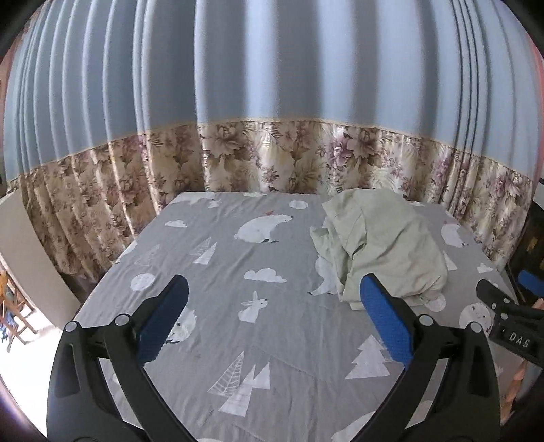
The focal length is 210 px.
Operator: which of the grey bed sheet located at (258, 326) and the point at (384, 89) does the camera see from farther away
Robot: The point at (384, 89)
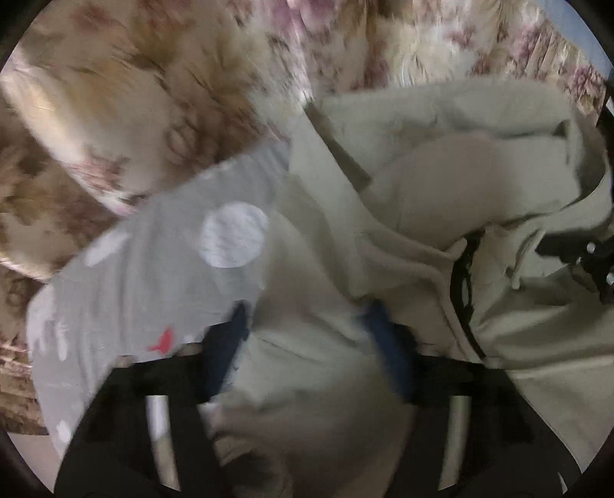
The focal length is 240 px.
Operator: which of the point at (416, 305) and the point at (149, 101) does the camera see from farther away
Robot: The point at (149, 101)
